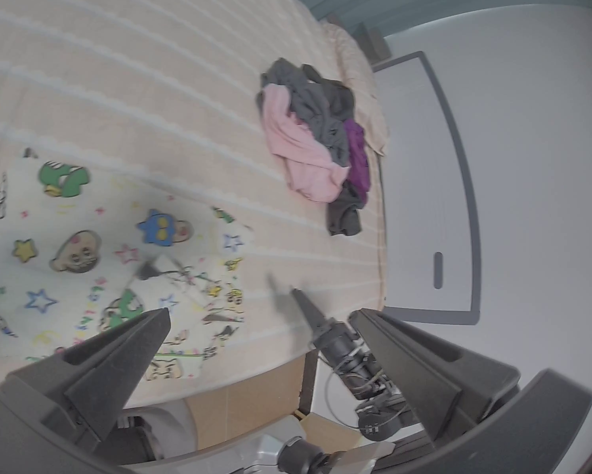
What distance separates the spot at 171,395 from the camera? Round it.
Around 22 centimeters
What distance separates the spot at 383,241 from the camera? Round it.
Around 98 centimeters
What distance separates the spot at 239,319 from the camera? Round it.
Around 31 centimeters
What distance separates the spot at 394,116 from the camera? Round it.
Around 99 centimeters
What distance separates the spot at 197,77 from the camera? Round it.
Around 25 centimeters
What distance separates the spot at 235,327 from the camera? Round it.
Around 30 centimeters
